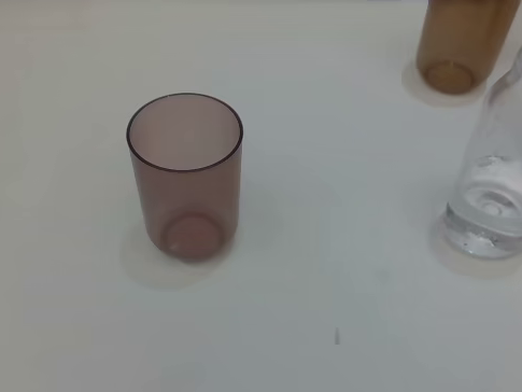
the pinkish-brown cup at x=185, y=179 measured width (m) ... 0.067
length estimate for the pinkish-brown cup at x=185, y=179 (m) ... 0.115
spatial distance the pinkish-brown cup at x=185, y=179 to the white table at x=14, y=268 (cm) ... 15.2
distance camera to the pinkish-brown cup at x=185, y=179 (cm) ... 39.3
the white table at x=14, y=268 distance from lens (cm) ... 46.2
